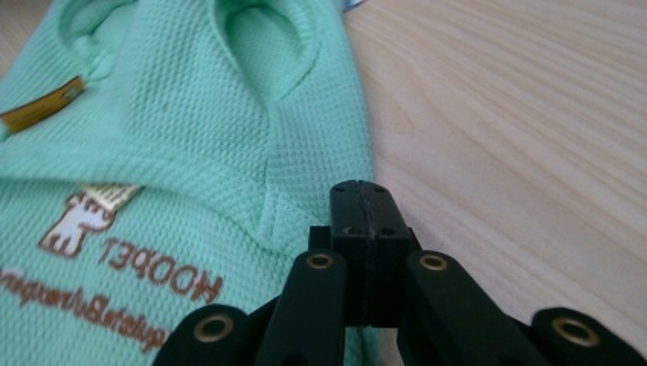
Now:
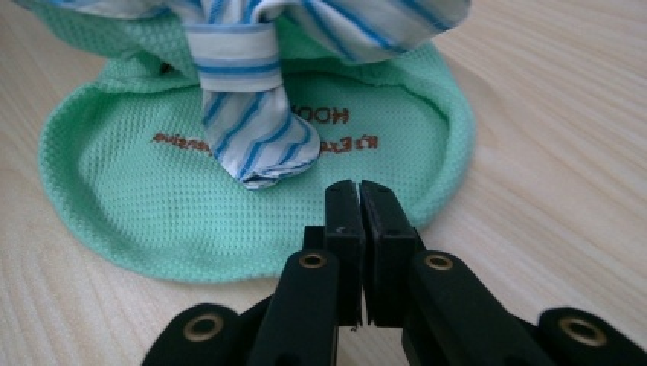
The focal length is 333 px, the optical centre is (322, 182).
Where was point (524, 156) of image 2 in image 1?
[442, 143]
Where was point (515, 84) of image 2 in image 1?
[437, 64]
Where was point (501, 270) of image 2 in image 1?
hidden
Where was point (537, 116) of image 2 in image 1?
[459, 98]
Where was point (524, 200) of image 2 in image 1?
[439, 192]
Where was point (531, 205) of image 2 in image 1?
[447, 197]
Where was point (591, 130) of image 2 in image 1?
[515, 110]
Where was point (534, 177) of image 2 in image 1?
[452, 166]
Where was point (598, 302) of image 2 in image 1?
[511, 302]
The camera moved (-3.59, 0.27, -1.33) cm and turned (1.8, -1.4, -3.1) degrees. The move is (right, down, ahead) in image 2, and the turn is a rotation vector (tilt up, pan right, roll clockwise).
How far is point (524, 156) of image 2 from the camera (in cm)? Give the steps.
In image 1: (442, 143)
Lens distortion: small
With the camera's turn undone = (442, 143) rotated by (-1.8, 1.4, 3.1) degrees = (453, 160)
Shift in x = 453 - 524 = -71 px
Pixels from centre = 453 - 322 = 131 px
Depth = (focal length * move right - pixels from centre * move ahead) / shift = (333 * (-3.59) - 131 * (-1.33)) / (-71) = (-1195.47 - (-174.23)) / (-71) = -1021.24 / (-71) = 14.4 cm
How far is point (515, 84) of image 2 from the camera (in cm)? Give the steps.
In image 1: (437, 64)
Lens distortion: small
With the camera's turn undone = (437, 64) rotated by (-1.8, 1.4, 3.1) degrees = (451, 81)
Shift in x = 451 - 515 = -64 px
Pixels from centre = 451 - 322 = 129 px
Depth = (focal length * move right - pixels from centre * move ahead) / shift = (333 * (-3.59) - 129 * (-1.33)) / (-64) = (-1195.47 - (-171.57)) / (-64) = -1023.9 / (-64) = 16.0 cm
